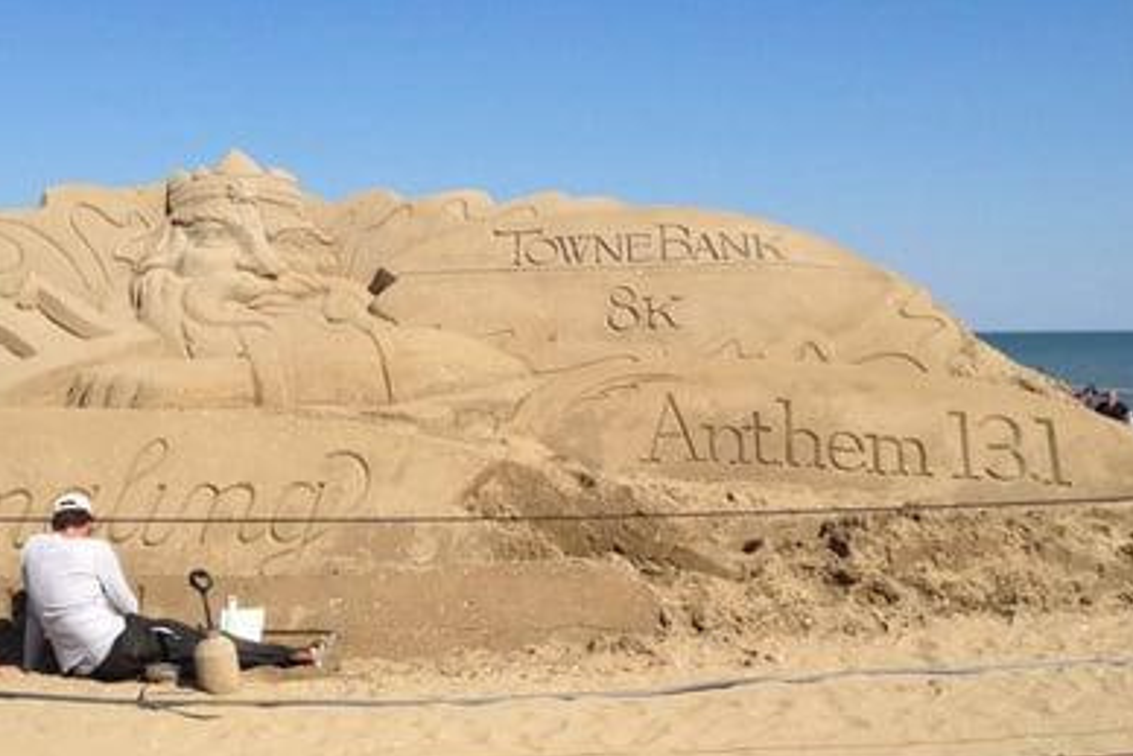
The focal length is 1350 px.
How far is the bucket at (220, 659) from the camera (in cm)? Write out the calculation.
Endpoints: (215, 631), (215, 695)
Physical size: about 22.7 cm
Size in pixels = 695 - 631 = 64 px
Depth = focal length * physical size / size in pixels = 1350 * 22.7 / 64 = 478.8 cm
